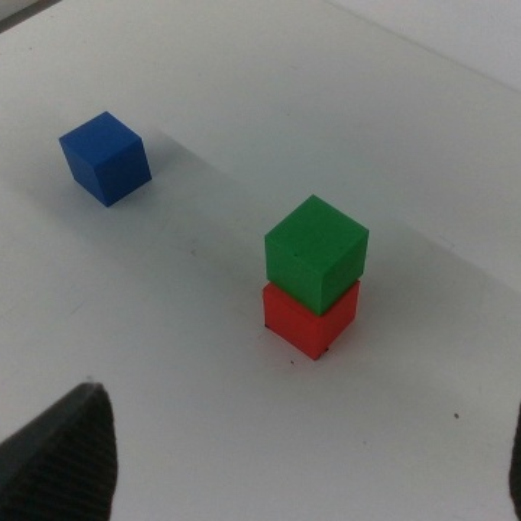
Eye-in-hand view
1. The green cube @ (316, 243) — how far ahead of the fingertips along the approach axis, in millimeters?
287
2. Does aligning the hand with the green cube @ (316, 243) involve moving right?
yep
